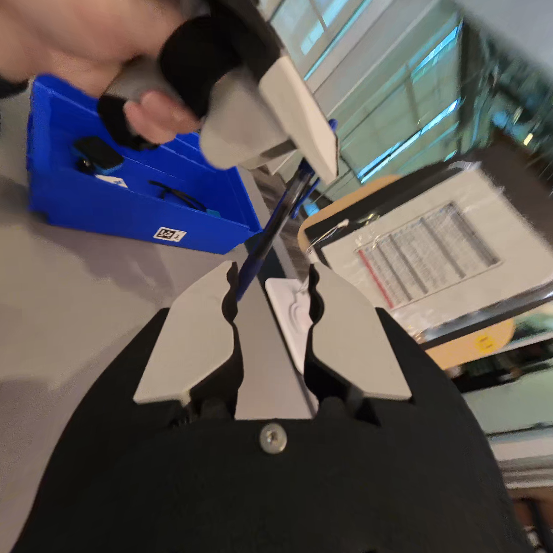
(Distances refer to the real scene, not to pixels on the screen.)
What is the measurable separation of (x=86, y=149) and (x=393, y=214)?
503 mm

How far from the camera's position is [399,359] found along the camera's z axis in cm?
7.2

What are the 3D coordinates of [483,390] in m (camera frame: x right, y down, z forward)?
(3.304, 1.828, 3.704)

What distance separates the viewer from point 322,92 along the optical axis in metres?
2.92

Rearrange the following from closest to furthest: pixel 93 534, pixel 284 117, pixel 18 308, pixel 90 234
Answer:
pixel 93 534
pixel 284 117
pixel 18 308
pixel 90 234

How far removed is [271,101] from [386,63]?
12.594ft

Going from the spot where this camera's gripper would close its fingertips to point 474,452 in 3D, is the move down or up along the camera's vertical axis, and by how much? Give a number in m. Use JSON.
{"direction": "down", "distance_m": 0.046}

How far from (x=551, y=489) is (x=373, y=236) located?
9.687 ft

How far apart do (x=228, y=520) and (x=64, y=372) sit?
27.0 cm

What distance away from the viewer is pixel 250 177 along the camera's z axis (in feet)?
2.58

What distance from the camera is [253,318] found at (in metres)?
0.45

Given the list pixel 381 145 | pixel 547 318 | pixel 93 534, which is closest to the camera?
pixel 93 534

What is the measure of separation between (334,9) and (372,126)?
1916 mm

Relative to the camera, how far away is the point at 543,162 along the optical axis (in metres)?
3.57

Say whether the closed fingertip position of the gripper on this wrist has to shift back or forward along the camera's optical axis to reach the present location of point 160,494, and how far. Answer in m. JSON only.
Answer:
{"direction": "back", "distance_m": 0.103}

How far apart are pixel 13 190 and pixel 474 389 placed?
17.758ft

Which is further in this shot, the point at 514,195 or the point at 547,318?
the point at 547,318

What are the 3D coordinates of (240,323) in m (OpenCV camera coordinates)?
(-0.065, 0.085, 0.416)

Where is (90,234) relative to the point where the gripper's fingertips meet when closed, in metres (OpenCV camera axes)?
(-0.243, -0.048, 0.160)

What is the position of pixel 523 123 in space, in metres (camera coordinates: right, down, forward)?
(3.249, -2.008, 3.055)

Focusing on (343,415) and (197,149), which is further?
(197,149)

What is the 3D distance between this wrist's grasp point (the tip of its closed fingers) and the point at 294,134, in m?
0.07

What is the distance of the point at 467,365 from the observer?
13.945 feet

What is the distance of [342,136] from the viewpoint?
392.8 centimetres

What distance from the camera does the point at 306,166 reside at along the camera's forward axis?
13.0cm

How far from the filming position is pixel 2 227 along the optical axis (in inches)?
9.57

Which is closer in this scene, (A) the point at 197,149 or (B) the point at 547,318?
(A) the point at 197,149
